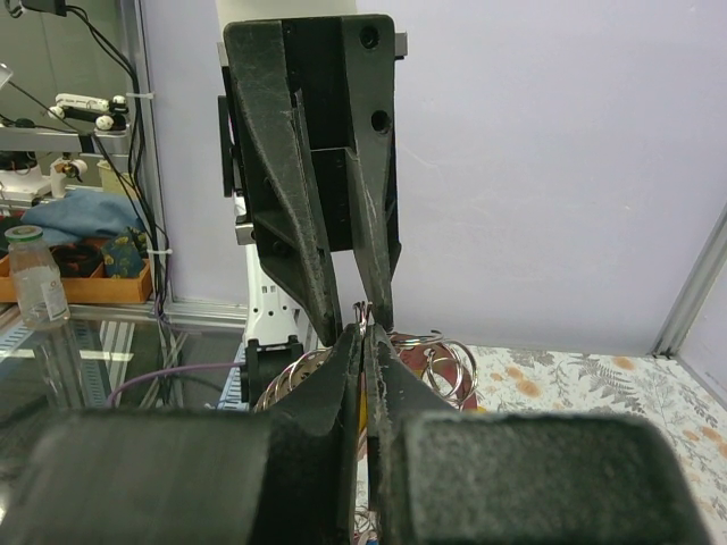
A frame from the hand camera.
distance camera to point x=93, y=198 = 95.9 centimetres
distance camera to point x=414, y=256 = 82.4 centimetres
distance camera to point x=350, y=276 = 83.7 centimetres
